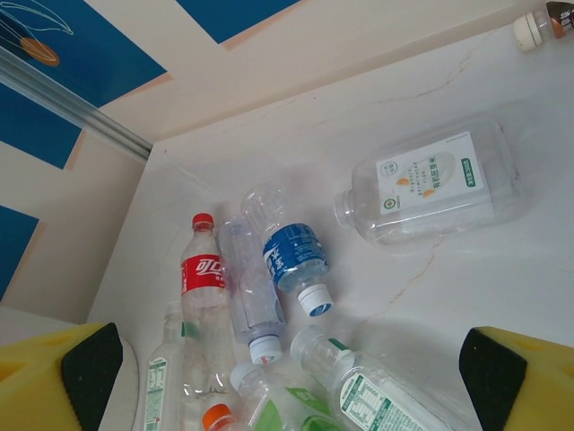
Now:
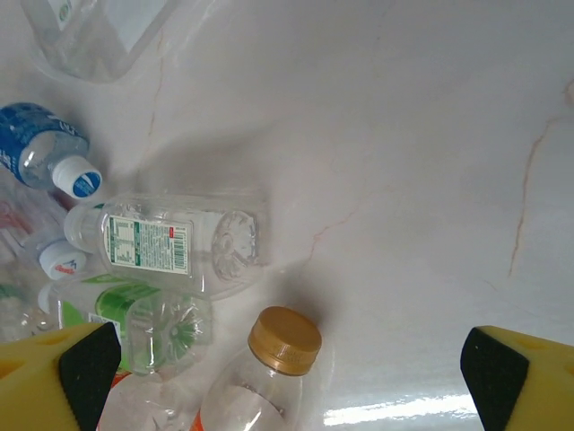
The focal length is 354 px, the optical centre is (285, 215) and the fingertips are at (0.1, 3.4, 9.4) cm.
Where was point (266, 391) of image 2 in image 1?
out of view
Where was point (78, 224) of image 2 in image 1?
[312, 345]
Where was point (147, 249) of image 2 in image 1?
[389, 428]
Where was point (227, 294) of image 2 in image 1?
out of view
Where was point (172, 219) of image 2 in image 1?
[429, 424]
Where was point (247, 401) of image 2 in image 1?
out of view
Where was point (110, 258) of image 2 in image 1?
[342, 405]
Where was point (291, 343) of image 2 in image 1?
out of view
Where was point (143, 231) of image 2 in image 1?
[392, 411]
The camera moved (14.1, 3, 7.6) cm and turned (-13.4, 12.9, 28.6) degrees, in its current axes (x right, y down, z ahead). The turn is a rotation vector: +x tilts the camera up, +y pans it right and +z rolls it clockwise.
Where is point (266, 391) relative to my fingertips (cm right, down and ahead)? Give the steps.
Same point in image 1: out of view, so can't triangulate
Estimated depth: about 19.3 cm
Right of the camera = (x - centre x) * depth / focal length = (266 - 285) * 19.3 / 354 = -1.0 cm
Down from the camera = (y - centre y) * depth / focal length = (391 - 215) * 19.3 / 354 = 9.6 cm
From the fingertips = (right, down, depth) - fingertips = (-1.0, 9.6, 19.3) - (0.1, 3.4, 9.4) = (-1.1, 6.2, 9.9) cm
Is that point where the fingertips would close? no
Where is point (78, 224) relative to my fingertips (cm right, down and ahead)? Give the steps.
Same point in image 1: (312, 345)
Lens distortion: small
Corrected for the turn = (312, 345) rotated by (13.4, -12.9, -28.6) degrees = (272, 252)
Disparity in x = 272 - 78 = 194 px
Pixels from centre = 272 - 285 = -13 px
Depth = (focal length * move right - pixels from centre * move ahead) / disparity = (354 * 14.1 - (-13) * 7.6) / 194 = (4991.4 - (-98.8)) / 194 = 5090.2 / 194 = 26.2 cm
Right of the camera: about -15.5 cm
Down from the camera: about 0.6 cm
From the fingertips = (right, down, depth) - fingertips = (-15.5, 0.6, 26.2) - (0.1, 3.4, 9.4) = (-15.6, -2.8, 16.8) cm
Is that point where the fingertips would close? no
